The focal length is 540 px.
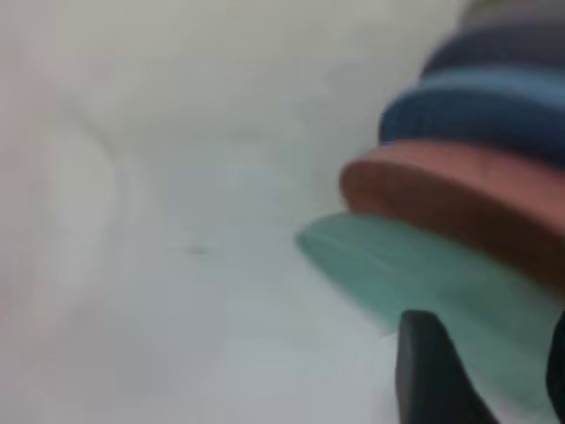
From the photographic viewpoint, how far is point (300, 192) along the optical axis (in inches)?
15.68

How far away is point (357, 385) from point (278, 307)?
0.074 meters

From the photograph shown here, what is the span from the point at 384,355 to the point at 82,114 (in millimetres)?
305

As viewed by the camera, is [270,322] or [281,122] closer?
[270,322]

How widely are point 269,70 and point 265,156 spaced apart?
0.241 ft

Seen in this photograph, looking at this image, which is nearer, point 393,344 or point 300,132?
point 393,344

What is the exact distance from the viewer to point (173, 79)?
441mm

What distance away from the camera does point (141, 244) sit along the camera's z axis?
16.15 inches

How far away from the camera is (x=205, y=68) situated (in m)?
0.439

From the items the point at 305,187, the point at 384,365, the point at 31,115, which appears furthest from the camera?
the point at 31,115

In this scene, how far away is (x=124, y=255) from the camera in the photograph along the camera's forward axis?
41.1 centimetres

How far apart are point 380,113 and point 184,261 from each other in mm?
184

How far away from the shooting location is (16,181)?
44.3 centimetres

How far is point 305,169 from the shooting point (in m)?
0.402

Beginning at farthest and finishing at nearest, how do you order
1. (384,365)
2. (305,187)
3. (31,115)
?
(31,115) > (305,187) > (384,365)

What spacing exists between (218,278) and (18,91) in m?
0.247

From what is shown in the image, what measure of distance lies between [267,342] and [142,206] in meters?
0.143

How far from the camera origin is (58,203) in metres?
0.431

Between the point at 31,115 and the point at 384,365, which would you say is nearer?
the point at 384,365

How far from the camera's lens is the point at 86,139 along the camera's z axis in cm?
44.0

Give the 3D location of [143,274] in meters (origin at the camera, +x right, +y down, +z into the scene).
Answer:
(-0.101, 0.044, 0.405)

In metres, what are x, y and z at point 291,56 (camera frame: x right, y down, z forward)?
(0.011, -0.127, 0.429)

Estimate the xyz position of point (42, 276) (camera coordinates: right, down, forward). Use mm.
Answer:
(-182, 47, 420)
